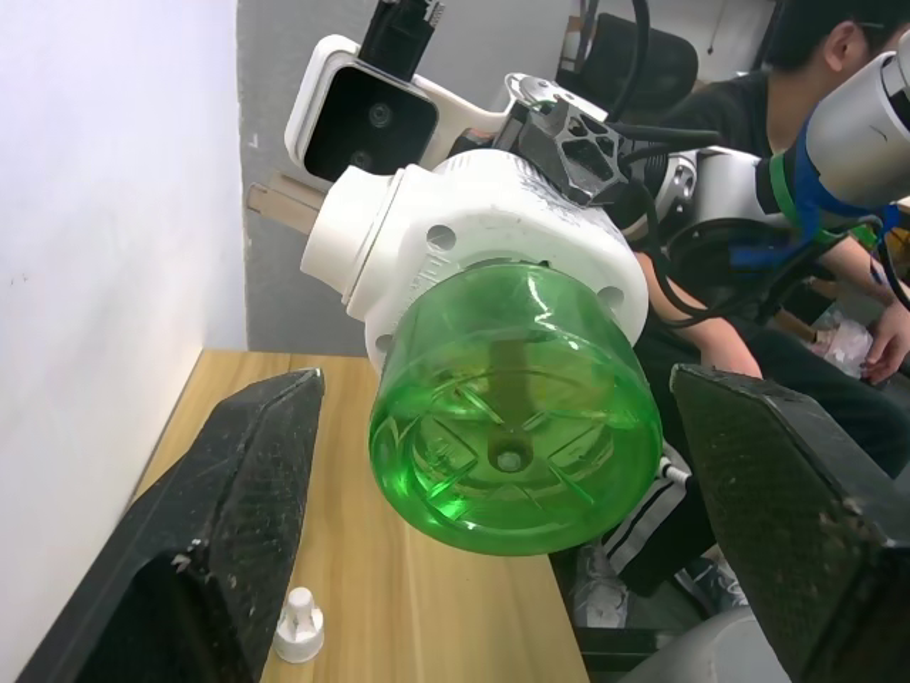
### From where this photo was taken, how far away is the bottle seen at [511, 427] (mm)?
87

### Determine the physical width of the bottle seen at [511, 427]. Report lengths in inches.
1.7

